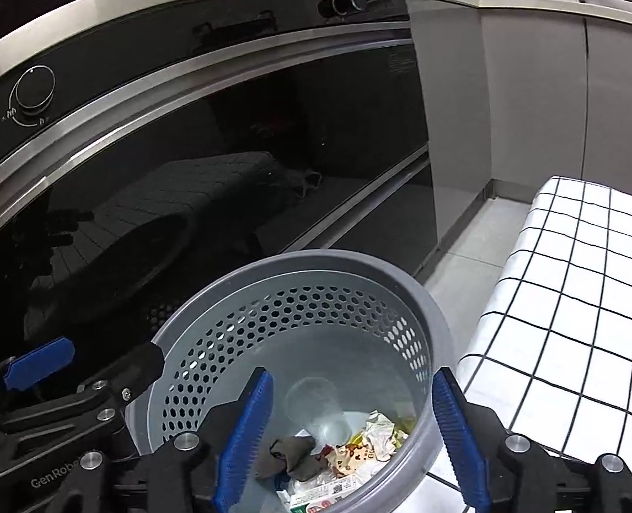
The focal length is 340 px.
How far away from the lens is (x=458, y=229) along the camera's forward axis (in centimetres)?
102.9

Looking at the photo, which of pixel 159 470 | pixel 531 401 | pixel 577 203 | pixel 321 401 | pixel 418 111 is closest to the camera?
pixel 159 470

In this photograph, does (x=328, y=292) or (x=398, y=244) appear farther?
(x=398, y=244)

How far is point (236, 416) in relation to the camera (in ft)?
0.287

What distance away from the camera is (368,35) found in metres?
0.504

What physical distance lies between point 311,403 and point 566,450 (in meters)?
0.354

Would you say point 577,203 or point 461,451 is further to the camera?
point 577,203

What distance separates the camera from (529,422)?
16.1 centimetres

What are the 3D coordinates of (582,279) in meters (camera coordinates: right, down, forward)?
(0.240, 0.013, 0.239)

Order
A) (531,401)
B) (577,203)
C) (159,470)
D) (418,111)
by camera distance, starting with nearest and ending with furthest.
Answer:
1. (159,470)
2. (531,401)
3. (577,203)
4. (418,111)

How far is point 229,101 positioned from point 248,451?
38.6 cm

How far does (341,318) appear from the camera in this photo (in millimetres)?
356

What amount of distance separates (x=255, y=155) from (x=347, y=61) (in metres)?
0.236

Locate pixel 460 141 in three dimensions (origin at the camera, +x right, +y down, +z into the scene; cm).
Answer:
(40.3, -34.1, 87.2)

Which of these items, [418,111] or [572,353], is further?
[418,111]

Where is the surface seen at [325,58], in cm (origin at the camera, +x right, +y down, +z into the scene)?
(0.6, -30.5, 45.4)

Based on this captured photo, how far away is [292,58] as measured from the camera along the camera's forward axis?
0.417 m

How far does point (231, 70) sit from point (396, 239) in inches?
19.59

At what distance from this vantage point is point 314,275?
0.340m

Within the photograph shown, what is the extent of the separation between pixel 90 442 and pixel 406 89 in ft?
2.367

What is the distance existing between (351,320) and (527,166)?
41.85 inches

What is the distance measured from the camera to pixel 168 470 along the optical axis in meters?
0.060

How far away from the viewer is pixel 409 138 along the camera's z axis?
67.3 cm
